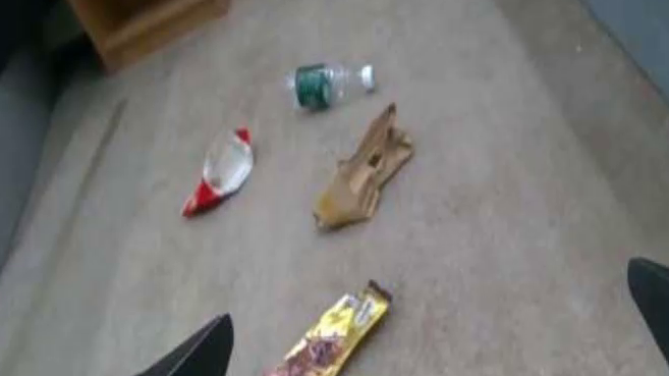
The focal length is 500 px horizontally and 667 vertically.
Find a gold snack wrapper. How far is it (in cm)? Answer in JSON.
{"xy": [316, 370], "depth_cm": 58.1}
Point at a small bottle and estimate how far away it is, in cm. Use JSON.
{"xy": [331, 83], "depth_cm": 92.6}
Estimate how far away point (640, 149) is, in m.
0.628
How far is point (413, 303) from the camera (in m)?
0.608
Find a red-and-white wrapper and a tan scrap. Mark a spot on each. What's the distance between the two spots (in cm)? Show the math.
Red-and-white wrapper: at (218, 172), depth ~ 87.6 cm
Tan scrap: at (365, 172), depth ~ 73.0 cm
Gap across the image ~ 26.6 cm
Depth gap = 87.6 - 73.0 = 14.6 cm
Total distance = sqrt(gap across the image**2 + depth gap**2) = sqrt(26.6**2 + 14.6**2) = 30.3 cm
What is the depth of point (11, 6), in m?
1.274
